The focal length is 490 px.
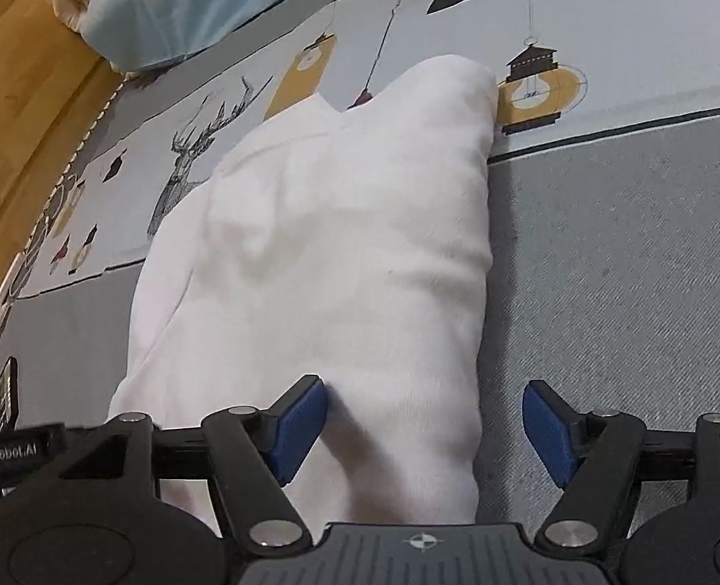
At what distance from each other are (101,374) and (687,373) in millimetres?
442

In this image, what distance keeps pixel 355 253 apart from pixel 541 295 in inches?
2.98

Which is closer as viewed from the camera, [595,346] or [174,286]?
[595,346]

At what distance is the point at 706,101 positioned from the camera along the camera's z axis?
0.180 metres

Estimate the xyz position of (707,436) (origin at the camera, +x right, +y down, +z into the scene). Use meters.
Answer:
(0.061, 0.027, 0.072)

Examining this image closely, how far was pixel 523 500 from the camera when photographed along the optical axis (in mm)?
152

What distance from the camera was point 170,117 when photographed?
0.675m

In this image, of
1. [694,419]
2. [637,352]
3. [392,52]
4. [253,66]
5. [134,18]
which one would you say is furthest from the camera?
[134,18]

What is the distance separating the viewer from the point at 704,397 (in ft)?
0.443

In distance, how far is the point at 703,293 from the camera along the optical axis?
148 mm

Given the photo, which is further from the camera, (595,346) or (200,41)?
(200,41)

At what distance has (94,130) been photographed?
104.6 cm

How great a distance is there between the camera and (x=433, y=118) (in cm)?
21.1

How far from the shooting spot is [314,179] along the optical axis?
0.210 metres

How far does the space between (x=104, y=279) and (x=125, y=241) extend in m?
0.048

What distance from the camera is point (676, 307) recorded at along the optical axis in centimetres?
15.3

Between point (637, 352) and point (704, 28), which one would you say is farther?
point (704, 28)

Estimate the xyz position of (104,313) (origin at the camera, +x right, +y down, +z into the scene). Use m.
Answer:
(-0.261, 0.024, 0.467)

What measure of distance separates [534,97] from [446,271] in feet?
0.486

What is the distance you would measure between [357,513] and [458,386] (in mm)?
50

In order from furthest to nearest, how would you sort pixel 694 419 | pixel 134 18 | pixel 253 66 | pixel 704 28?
pixel 134 18, pixel 253 66, pixel 704 28, pixel 694 419

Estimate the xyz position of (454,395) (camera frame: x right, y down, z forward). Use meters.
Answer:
(0.028, 0.031, 0.148)
